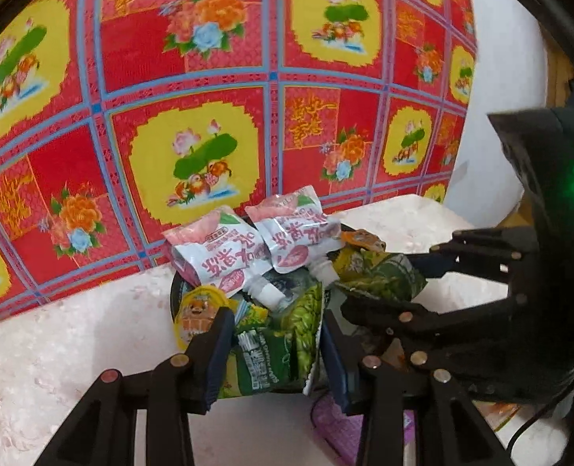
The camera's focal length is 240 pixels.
Which is at less depth: the spot at pixel (367, 115) or the spot at pixel (189, 114)?
the spot at pixel (189, 114)
At what distance from the camera does the spot at pixel (128, 286) appear? No need to be exact. Say it as you would aloud.
eighteen centimetres
In terms of distance to the camera, which is greater: the spot at pixel (198, 441) or the spot at pixel (460, 226)?
the spot at pixel (460, 226)
Which is more close to camera, the spot at pixel (210, 358) or the spot at pixel (125, 84)?
the spot at pixel (210, 358)
distance the spot at pixel (210, 358) and the spot at pixel (125, 84)
No need to be exact. Say it as you would aloud.
nineteen centimetres
